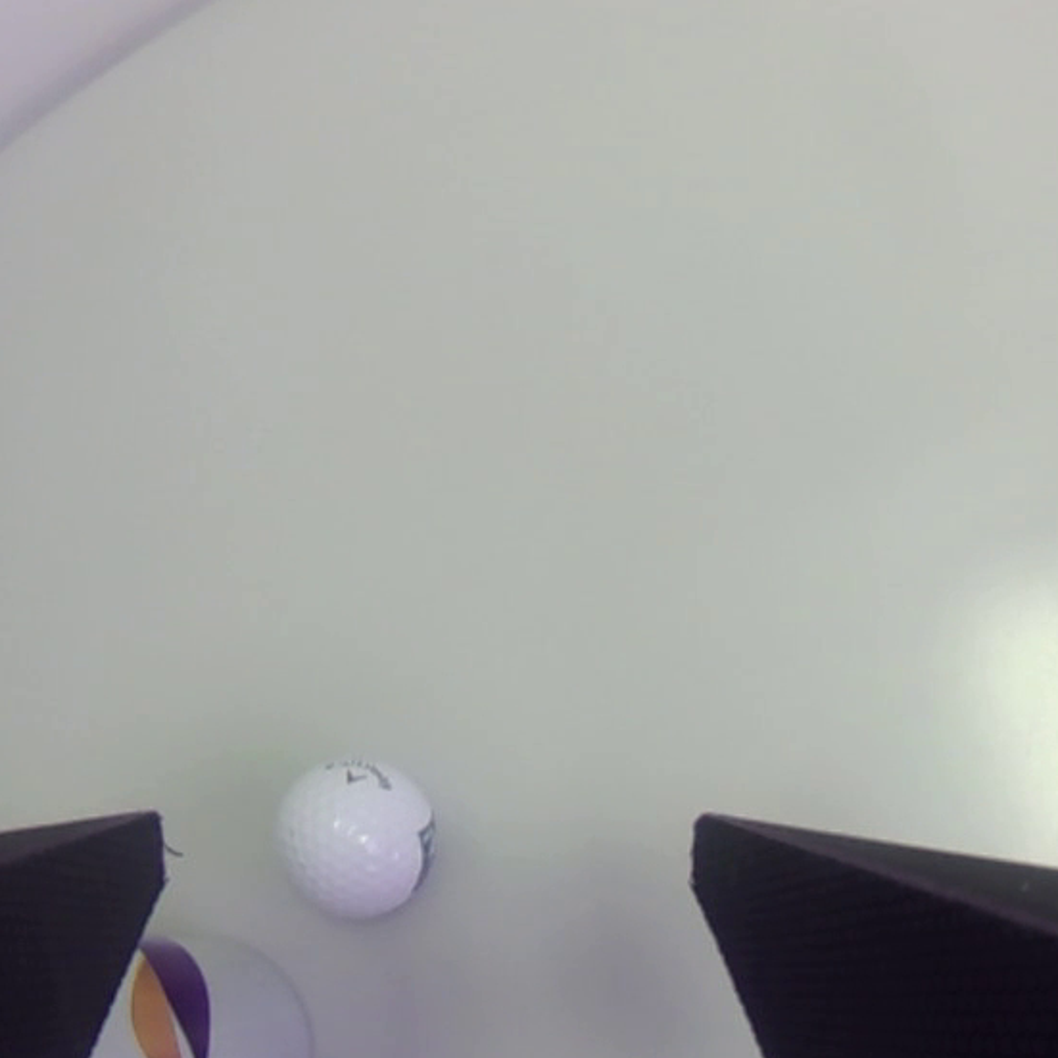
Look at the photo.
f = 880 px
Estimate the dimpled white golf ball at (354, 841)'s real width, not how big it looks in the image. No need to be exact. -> 41 mm or so.
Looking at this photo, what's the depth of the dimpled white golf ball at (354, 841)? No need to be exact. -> Depth: 216 mm.
